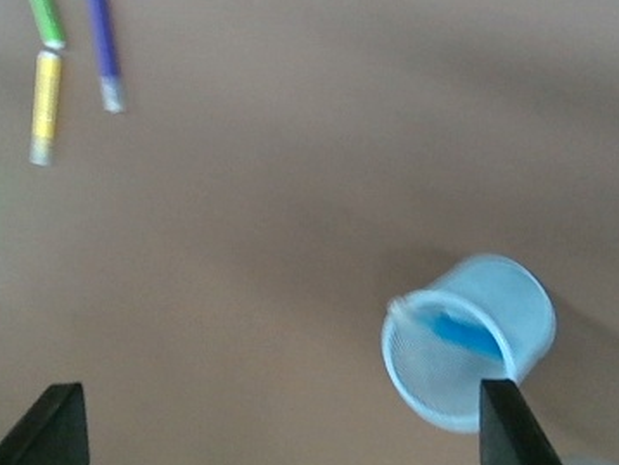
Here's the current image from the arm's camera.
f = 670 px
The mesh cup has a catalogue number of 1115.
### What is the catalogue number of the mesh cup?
It's 1115.

### how far forward along the tool axis is the blue marker at (462,336) relative to the finger tips
Give it in meters. Tell me briefly.
Around 0.300m to go.

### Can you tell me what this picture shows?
A light blue mesh cup lies on its side on a brown surface with a blue item inside it, while a few colourful pen-like sticks lie near the top left and dark gripper fingers show at the bottom.

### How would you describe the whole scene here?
A plain brown surface fills most of the view, with a light blue mesh holder tipped over on the right and something bright blue inside it. Green, yellow and purple-blue pen-like sticks lie in the upper left corner. Two dark gripper fingers poke in from the bottom edge.

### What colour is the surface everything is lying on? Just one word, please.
Brown

